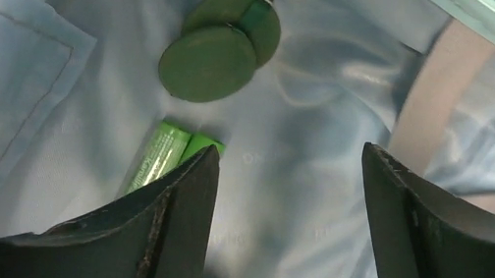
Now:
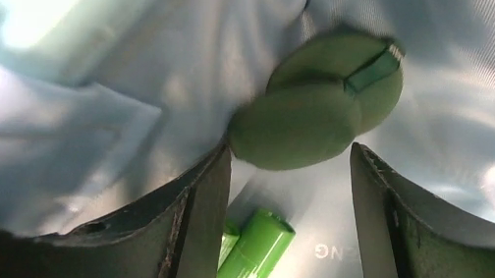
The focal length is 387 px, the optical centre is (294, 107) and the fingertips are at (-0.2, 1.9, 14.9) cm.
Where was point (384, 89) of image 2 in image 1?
[266, 28]
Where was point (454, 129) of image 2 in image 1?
[318, 46]
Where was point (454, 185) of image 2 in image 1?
[323, 84]
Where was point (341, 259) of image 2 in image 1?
[262, 162]
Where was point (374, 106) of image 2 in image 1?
[263, 42]
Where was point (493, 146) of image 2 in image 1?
[343, 52]
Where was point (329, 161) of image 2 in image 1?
[243, 89]
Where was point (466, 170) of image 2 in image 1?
[328, 71]
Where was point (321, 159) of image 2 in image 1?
[235, 88]
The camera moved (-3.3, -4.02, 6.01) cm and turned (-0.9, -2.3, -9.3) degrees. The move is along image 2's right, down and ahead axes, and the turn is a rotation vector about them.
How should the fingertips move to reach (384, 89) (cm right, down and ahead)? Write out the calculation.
Same point in image 1: (266, 28)
Lens distortion: small
Without the rotation = (266, 28) rotated by (0.9, 2.3, 9.3) degrees = (295, 20)
Shift in x = 295 - 384 = -89 px
Pixels from centre = 295 - 294 = 1 px
Depth = (focal length * move right - pixels from centre * move ahead) / shift = (387 * (-3.3) - 1 * 6.01) / (-89) = (-1277.1 - 6.01) / (-89) = -1283.11 / (-89) = 14.4 cm
Right of the camera = (x - centre x) * depth / focal length = (384 - 294) * 14.4 / 387 = 3.3 cm
Down from the camera = (y - centre y) * depth / focal length = (89 - 107) * 14.4 / 387 = -0.7 cm
From the fingertips = (right, down, depth) - fingertips = (3.3, -0.7, 14.4) - (-0.2, 1.9, 14.9) = (3.5, -2.6, -0.5) cm
If I closed now, would that point be between the fingertips? no
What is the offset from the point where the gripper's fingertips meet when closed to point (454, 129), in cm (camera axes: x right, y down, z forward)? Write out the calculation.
Same point in image 1: (318, 46)
Lens distortion: small
Without the rotation = (318, 46) rotated by (0.9, 2.3, 9.3) degrees = (344, 46)
Shift in x = 344 - 454 = -110 px
Pixels from centre = 344 - 294 = 50 px
Depth = (focal length * move right - pixels from centre * move ahead) / shift = (387 * (-3.3) - 50 * 6.01) / (-110) = (-1277.1 - 300.5) / (-110) = -1577.6 / (-110) = 14.3 cm
Right of the camera = (x - centre x) * depth / focal length = (454 - 294) * 14.3 / 387 = 5.9 cm
Down from the camera = (y - centre y) * depth / focal length = (129 - 107) * 14.3 / 387 = 0.8 cm
From the fingertips = (right, down, depth) - fingertips = (5.9, 0.8, 14.3) - (-0.2, 1.9, 14.9) = (6.1, -1.1, -0.6) cm
If I closed now, would that point be between the fingertips? no
